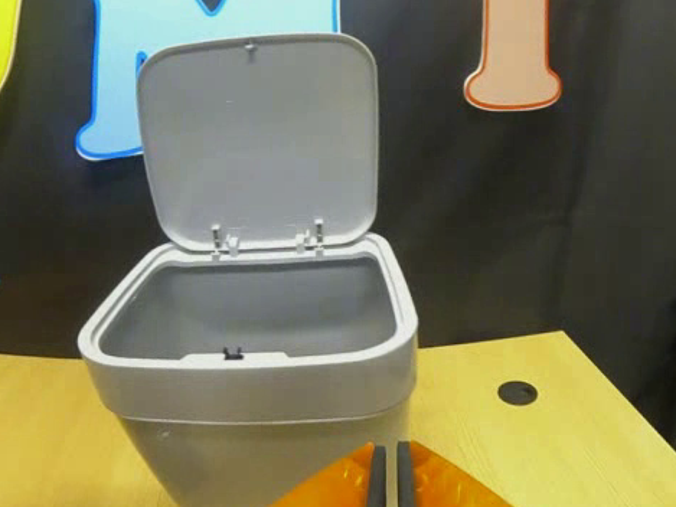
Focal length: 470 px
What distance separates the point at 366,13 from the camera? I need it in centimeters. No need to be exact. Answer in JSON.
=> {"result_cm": 47}
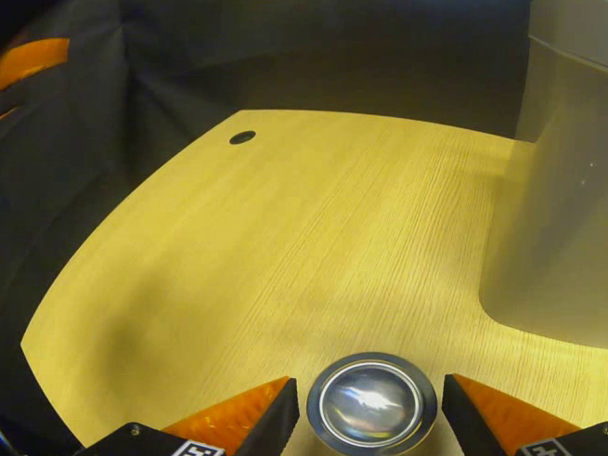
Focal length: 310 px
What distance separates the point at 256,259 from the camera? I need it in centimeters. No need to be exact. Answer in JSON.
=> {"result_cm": 34}
